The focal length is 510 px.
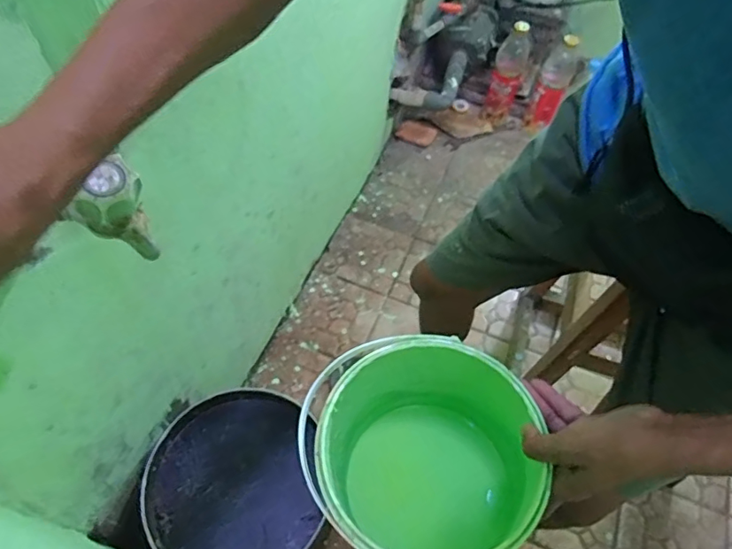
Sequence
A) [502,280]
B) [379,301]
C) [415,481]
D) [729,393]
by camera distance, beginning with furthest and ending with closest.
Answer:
[379,301] → [502,280] → [415,481] → [729,393]

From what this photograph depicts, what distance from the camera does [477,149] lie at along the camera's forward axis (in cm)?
156.2

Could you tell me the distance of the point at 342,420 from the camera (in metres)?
0.505

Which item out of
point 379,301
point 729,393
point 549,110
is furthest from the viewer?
point 549,110

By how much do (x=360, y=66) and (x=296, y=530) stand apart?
3.139ft

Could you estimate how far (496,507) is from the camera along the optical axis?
537 millimetres

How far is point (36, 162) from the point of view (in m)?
0.258

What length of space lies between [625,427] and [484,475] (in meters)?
0.232

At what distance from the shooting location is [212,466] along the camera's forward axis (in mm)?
837

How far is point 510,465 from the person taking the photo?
1.837ft

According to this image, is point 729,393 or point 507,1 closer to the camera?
point 729,393

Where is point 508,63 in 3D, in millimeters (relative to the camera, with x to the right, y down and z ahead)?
(405, -600, 1464)

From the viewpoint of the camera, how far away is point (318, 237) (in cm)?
124.9

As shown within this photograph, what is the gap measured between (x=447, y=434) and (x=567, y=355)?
1.152 feet

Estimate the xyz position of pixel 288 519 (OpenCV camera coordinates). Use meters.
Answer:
(-0.123, 0.386, 0.796)

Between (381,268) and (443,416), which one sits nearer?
(443,416)

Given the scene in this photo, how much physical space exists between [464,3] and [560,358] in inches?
44.77

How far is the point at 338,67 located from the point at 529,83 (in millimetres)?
870

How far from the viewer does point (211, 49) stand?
300 millimetres

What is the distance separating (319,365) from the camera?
1164mm

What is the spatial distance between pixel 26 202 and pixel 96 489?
582 mm

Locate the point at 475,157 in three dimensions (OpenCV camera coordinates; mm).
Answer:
(330, -353, 1544)
